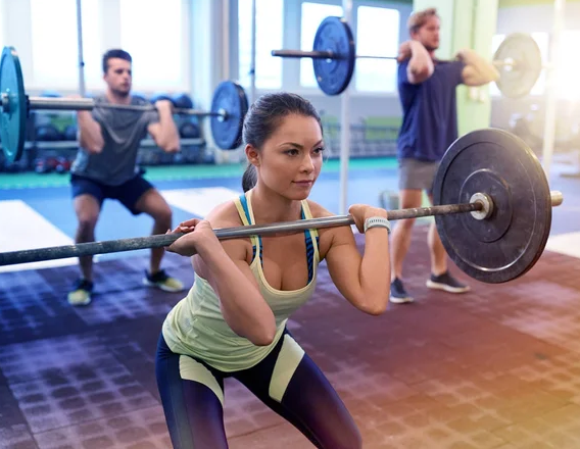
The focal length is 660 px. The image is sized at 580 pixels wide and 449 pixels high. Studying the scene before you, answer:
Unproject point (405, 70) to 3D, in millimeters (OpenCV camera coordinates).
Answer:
(572, -759, 3261)

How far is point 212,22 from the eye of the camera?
8.72m

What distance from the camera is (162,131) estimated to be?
3.44 m

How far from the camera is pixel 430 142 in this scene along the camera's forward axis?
3240 mm

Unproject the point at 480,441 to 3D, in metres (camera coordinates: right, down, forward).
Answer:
(0.57, 0.65, 1.97)

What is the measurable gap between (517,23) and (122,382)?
10.4m

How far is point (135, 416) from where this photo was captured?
2095 mm

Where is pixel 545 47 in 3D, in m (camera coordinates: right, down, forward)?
(4.25, -2.95, 11.01)

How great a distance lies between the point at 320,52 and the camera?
12.0 feet

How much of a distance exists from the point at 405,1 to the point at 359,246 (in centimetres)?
774

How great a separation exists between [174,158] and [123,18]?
190cm

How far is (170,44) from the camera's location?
9.10 meters

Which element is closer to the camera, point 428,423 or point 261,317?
point 261,317

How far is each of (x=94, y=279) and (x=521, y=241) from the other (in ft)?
8.78

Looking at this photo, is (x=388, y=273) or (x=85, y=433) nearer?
(x=388, y=273)

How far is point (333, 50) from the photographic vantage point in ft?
12.1

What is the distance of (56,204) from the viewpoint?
586 centimetres

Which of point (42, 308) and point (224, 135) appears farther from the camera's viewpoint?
point (224, 135)

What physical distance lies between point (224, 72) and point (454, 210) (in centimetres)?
763

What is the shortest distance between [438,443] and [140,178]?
6.85 ft

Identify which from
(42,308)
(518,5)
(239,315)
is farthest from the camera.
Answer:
(518,5)

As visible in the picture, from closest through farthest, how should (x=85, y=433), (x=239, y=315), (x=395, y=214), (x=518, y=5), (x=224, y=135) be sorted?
(x=239, y=315) < (x=395, y=214) < (x=85, y=433) < (x=224, y=135) < (x=518, y=5)

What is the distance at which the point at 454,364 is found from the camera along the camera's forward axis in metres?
2.55
